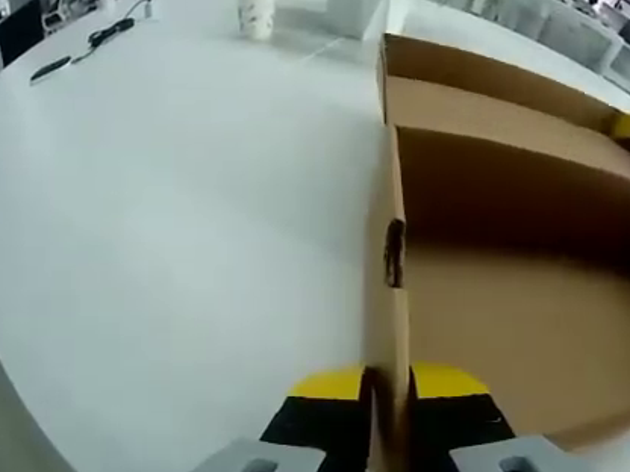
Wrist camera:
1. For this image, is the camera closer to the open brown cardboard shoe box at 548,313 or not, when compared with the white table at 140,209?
yes
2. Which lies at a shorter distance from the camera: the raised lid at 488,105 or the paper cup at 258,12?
It's the raised lid.
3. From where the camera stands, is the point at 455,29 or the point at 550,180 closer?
The nearer one is the point at 550,180.
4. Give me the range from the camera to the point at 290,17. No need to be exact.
Maybe 52 cm.
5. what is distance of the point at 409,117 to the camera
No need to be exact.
Close to 17 cm.
